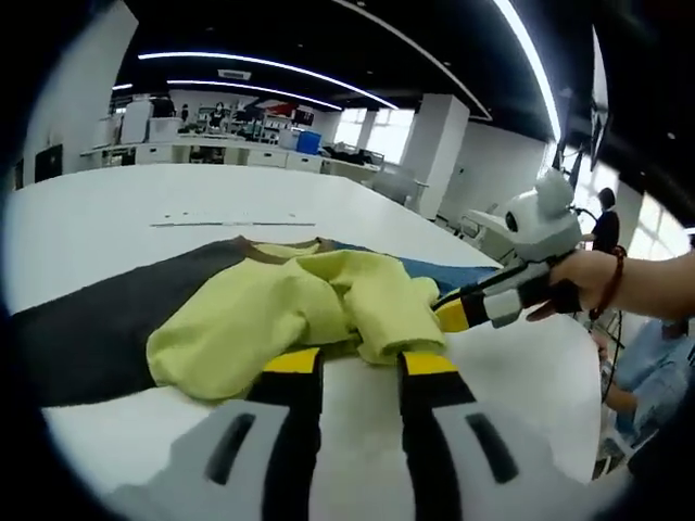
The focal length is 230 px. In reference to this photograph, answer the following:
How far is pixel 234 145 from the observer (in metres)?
1.834

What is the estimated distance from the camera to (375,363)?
0.163 metres

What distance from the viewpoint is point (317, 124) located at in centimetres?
624.7

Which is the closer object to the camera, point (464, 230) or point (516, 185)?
point (464, 230)

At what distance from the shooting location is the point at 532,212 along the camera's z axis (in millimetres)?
163

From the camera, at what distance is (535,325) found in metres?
0.296

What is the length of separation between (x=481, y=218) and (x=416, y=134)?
301.3 cm

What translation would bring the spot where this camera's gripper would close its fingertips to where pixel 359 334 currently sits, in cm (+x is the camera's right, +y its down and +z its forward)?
(0.4, 1.3, 4.8)

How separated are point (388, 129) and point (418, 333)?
242.30 inches

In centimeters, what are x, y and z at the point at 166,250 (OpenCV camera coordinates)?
(-23.2, -0.5, 20.6)

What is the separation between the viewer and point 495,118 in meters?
3.576

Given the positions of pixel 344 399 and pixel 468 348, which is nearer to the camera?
pixel 344 399

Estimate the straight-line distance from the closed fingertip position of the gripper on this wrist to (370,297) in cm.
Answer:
4.7

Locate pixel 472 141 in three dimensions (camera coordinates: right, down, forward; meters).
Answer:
(2.616, -2.566, 4.291)

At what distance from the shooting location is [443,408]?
0.061m

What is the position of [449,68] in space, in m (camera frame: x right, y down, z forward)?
(1.426, -2.907, 2.492)

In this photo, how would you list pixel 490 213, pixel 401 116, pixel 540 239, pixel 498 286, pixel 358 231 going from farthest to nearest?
pixel 401 116 → pixel 490 213 → pixel 358 231 → pixel 498 286 → pixel 540 239

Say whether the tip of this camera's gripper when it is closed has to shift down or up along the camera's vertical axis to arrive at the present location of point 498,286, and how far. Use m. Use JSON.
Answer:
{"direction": "up", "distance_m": 0.021}

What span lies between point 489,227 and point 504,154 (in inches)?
128.05

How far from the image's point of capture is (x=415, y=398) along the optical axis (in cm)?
6.9

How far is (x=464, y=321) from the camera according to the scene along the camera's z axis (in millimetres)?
189

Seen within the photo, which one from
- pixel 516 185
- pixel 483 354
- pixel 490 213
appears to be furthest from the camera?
pixel 516 185

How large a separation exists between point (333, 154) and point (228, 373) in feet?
9.149

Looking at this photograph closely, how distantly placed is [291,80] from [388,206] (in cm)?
629.6

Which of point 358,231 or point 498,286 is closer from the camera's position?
point 498,286

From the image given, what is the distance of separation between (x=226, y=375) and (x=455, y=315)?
0.632ft

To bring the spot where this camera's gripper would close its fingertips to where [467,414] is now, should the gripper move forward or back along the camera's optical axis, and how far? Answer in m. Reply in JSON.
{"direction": "back", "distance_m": 0.070}
